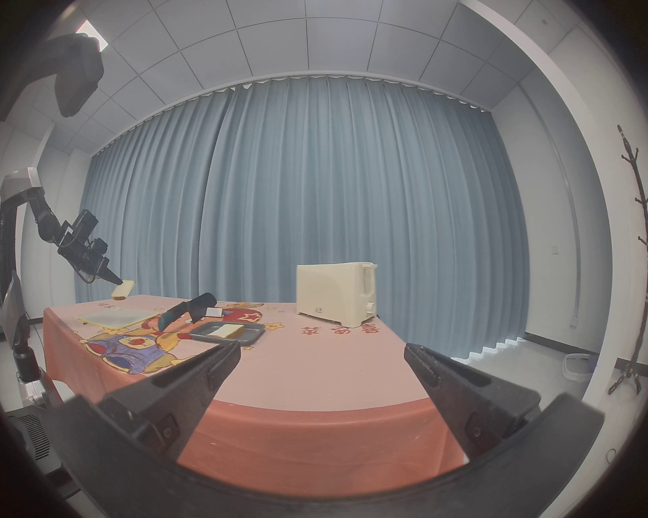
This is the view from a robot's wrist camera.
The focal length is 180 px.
Quick one: depth of the spot at [302, 334], in m? 0.38
The spot at [366, 166] is how far from the spot at [471, 233], in m? 1.03
The spot at [454, 250] closer than 0.9 metres to the lens? Yes or no? no
How far does the camera sit from the spot at [258, 145], in m? 1.25
Range to the spot at [366, 166], in m? 1.26
How far does the camera sit from the spot at [465, 218], in m? 1.23
How far apart are the spot at [258, 145] and the spot at [302, 334] in real space, point to point, in m? 1.48
